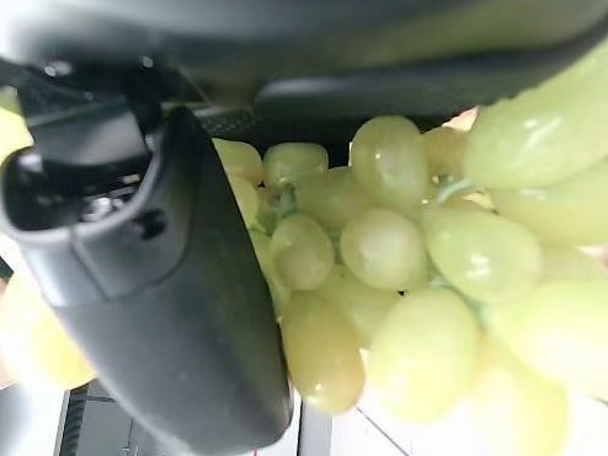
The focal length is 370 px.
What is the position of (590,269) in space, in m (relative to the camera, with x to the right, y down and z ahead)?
(0.066, 0.010, 0.092)

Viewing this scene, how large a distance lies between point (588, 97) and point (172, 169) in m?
0.08

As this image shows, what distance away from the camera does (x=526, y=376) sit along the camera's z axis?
92mm

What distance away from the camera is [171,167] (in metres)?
0.06

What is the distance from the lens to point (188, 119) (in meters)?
0.07

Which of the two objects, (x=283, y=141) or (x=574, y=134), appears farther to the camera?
(x=283, y=141)

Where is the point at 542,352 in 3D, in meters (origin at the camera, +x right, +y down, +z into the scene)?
(0.054, 0.029, 0.088)

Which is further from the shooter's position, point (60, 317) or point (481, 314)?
point (481, 314)

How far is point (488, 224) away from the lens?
0.10 m

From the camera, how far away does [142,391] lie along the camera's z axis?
0.07 metres

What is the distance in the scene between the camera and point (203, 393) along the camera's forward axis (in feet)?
0.26

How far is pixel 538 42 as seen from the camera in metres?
0.05

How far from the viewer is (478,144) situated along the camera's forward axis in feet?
0.30

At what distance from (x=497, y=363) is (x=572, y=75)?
0.216 ft

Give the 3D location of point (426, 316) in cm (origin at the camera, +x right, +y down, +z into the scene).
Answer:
(3.1, 2.3, 9.6)

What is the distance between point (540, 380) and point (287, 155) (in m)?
0.09

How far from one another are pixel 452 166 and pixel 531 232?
25 millimetres

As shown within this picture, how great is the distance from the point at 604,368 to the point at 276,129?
9.3 cm

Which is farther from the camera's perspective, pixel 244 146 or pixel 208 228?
pixel 244 146

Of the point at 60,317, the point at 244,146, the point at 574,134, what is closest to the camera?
the point at 60,317

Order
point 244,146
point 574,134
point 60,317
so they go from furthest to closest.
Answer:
point 244,146 > point 574,134 > point 60,317

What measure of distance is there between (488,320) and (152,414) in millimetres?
84

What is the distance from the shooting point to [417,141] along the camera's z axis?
0.10 m
